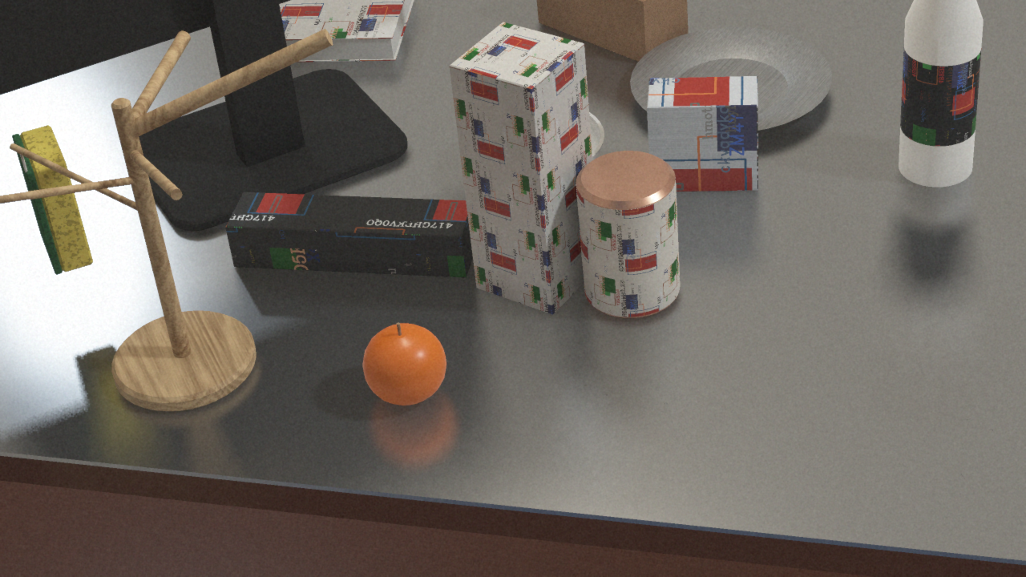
The surface at [737, 40] lies at roughly 6 feet from the camera.
Comparing how far the box at [351, 234] and the surface at [696, 22] are from the camera, the farther is the surface at [696, 22].
Relative to the camera, the sponge at [57, 209] sits at a depth of 5 feet.
The distance between the lens and the can at [628, 234] is 5 feet.
The camera sees the surface at [355, 221] at a depth of 5 feet.
The surface at [75, 86] has a depth from the camera of 6 feet.
The surface at [926, 164] has a depth from the camera of 5 feet.
The camera sees the surface at [548, 283] at a depth of 5 feet.
